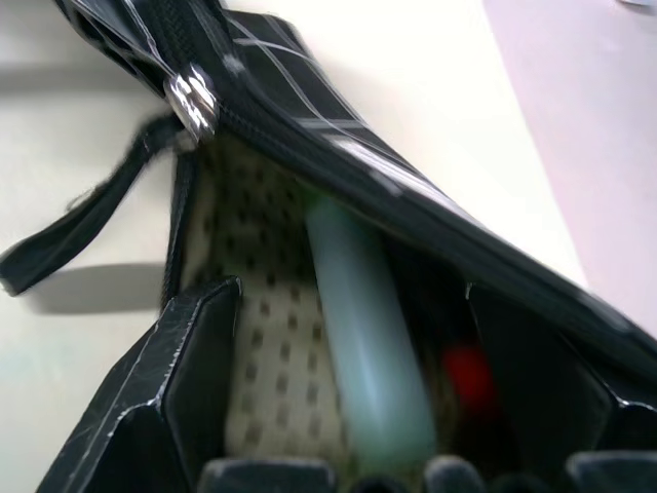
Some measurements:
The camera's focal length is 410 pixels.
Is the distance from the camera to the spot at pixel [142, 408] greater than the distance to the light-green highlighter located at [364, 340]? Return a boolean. False
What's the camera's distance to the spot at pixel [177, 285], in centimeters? Approx. 10.6 centimeters.
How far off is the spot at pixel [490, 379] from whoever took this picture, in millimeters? Approx. 93 millimeters.
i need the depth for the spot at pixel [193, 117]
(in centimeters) Approx. 8.1 centimeters.
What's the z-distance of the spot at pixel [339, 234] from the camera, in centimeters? Approx. 10.7 centimeters.
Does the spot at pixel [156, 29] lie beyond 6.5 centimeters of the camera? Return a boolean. True
